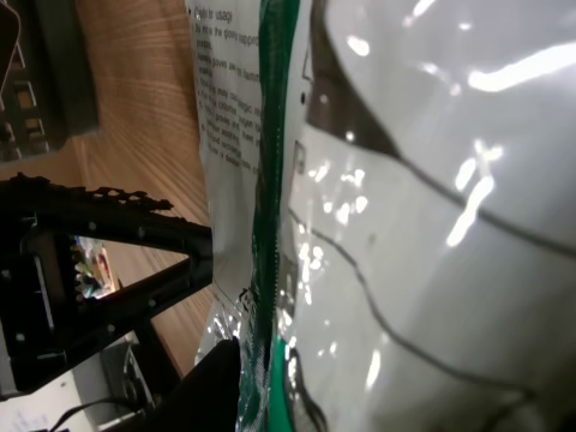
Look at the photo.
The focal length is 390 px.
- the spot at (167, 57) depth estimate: 16.7cm
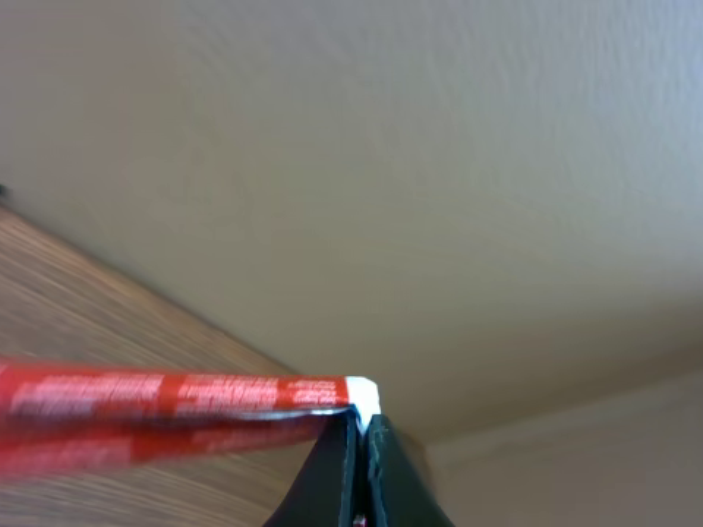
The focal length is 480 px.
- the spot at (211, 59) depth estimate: 20.3cm
